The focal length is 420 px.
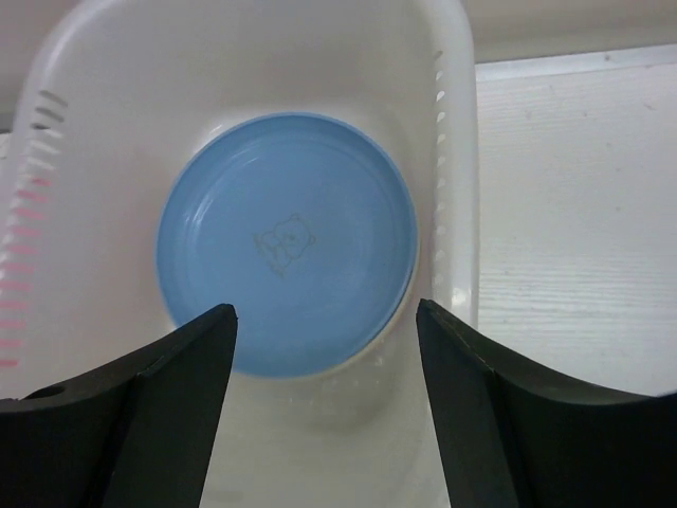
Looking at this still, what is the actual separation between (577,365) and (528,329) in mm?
41

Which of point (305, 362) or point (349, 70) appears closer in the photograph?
point (305, 362)

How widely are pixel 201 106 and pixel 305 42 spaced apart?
116 mm

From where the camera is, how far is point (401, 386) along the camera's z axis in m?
0.327

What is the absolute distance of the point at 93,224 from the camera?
31.0 centimetres

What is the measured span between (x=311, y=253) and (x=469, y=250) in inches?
5.64

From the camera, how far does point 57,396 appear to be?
0.233 ft

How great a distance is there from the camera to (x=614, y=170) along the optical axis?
32.3 centimetres

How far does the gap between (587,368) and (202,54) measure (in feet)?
1.206

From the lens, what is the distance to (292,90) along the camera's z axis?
350mm

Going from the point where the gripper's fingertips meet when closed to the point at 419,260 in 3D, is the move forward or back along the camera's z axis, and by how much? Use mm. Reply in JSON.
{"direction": "forward", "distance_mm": 132}

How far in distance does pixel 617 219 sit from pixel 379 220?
0.184 m

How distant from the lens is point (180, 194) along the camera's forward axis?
0.322 metres

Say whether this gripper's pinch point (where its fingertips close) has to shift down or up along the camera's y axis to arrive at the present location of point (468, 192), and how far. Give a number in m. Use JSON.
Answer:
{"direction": "up", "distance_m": 0.050}

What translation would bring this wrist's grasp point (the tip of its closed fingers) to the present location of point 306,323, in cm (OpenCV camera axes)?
(-1.9, 2.8, 15.0)

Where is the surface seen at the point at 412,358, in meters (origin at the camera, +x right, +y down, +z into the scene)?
(0.056, 0.079, 0.328)

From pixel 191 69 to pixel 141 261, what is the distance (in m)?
0.162

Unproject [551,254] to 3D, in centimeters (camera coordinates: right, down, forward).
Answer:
(16.3, -0.2, 32.1)

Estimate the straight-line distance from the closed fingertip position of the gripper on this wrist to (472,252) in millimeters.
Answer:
81

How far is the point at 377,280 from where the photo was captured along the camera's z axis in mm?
290

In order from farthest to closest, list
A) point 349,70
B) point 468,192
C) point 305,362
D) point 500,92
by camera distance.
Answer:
point 500,92 > point 349,70 > point 305,362 > point 468,192

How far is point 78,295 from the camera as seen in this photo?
0.298 meters

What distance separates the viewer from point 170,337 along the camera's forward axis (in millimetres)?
108

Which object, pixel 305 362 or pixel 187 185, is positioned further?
pixel 187 185

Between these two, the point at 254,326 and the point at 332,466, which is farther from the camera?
the point at 332,466

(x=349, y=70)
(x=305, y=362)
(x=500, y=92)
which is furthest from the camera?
(x=500, y=92)

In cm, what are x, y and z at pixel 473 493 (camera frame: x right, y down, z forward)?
(2.8, 5.1, 8.9)
